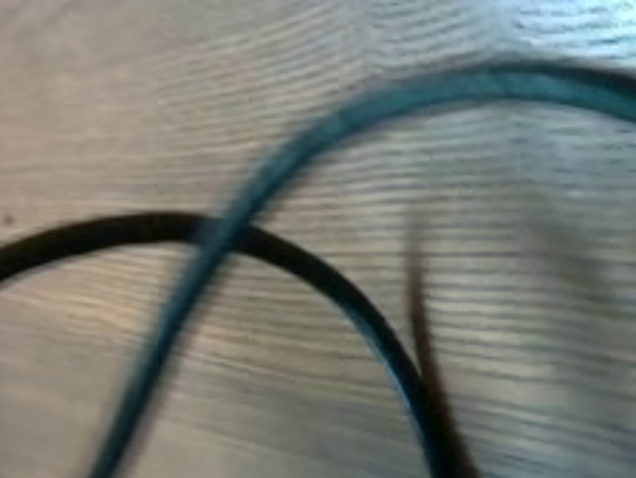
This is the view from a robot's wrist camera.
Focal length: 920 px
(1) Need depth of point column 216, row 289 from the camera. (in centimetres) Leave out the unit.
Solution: 25.3
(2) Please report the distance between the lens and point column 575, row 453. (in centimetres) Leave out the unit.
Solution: 15.7
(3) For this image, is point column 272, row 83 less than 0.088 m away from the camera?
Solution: no
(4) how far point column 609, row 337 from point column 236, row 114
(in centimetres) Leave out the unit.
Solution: 11.1
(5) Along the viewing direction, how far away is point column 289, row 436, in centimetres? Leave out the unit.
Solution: 24.0
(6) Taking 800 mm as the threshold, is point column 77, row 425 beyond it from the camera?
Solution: no
